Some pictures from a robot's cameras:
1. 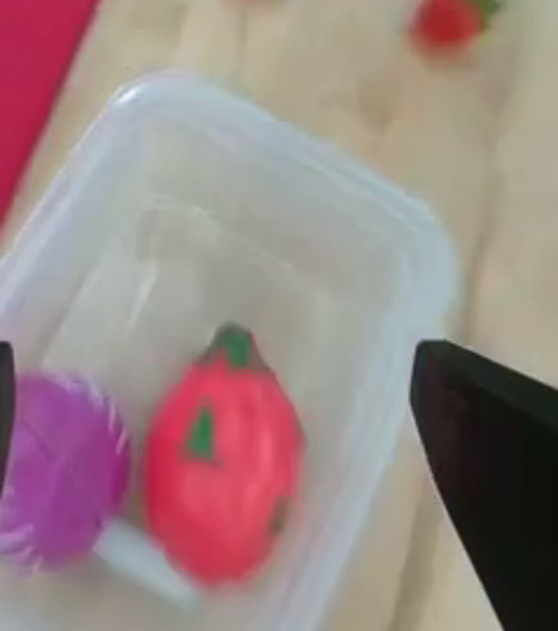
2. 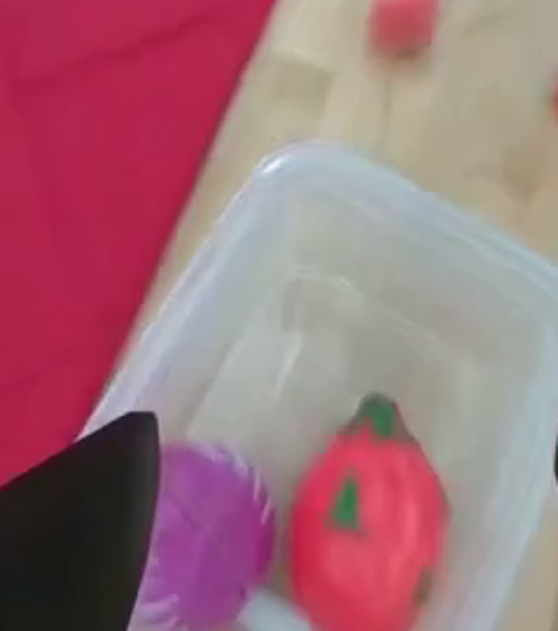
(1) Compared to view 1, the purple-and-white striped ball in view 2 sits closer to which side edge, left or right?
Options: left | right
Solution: right
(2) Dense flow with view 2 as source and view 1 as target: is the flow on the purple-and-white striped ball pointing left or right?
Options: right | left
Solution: left
